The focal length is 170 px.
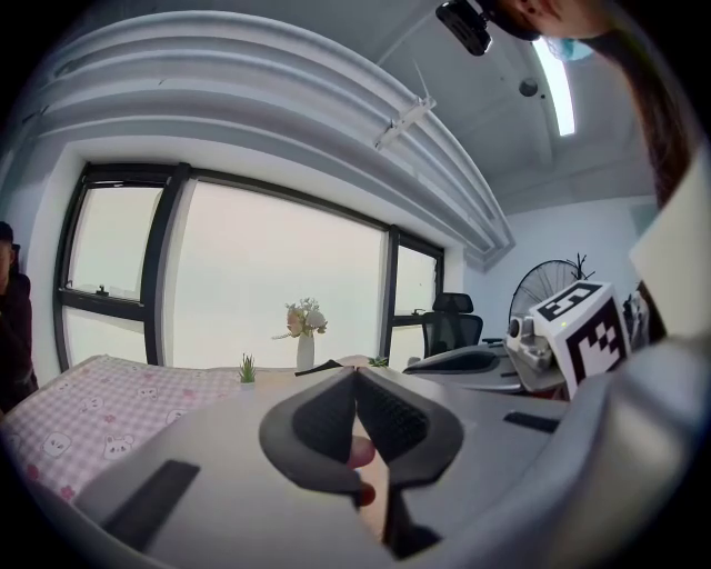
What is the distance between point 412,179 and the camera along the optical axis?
115.2 centimetres

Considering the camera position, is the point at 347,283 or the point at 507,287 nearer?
the point at 347,283

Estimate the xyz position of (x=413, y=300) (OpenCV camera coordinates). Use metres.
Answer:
(0.627, 0.180, 1.741)

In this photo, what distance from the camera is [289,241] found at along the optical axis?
110.2cm

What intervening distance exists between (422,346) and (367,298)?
969 millimetres

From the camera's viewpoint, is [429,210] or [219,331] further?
[429,210]

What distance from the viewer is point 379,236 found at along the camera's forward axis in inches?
60.42

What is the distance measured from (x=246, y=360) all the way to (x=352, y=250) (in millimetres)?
1105

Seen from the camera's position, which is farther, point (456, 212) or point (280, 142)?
point (456, 212)

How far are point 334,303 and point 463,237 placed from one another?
179.5 cm

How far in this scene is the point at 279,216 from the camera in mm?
1062

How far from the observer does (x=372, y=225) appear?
1.427 metres

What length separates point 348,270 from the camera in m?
1.349

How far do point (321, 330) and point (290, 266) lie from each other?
608mm

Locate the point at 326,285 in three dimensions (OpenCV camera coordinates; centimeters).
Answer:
(-22.1, 0.9, 124.6)

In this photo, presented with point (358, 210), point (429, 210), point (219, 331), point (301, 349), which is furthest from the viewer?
point (429, 210)

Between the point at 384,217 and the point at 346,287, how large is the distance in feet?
2.241

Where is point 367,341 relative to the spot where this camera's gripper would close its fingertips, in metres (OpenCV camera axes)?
(0.095, 0.461, 1.330)

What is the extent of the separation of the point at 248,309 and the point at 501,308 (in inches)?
121.80

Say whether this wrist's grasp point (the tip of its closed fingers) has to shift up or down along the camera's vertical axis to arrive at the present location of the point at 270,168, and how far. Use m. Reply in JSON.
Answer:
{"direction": "up", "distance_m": 0.728}

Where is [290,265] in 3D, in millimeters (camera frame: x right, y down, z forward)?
(-447, -130, 1107)

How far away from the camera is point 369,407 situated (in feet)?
0.291

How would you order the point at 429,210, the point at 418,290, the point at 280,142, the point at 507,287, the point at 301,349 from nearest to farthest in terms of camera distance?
the point at 301,349, the point at 280,142, the point at 429,210, the point at 418,290, the point at 507,287

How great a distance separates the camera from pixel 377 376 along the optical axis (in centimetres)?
9.2

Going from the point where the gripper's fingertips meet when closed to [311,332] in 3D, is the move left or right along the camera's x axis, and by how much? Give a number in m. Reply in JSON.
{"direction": "left", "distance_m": 0.191}

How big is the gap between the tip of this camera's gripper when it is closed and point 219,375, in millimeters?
743

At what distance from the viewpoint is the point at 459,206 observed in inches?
53.70
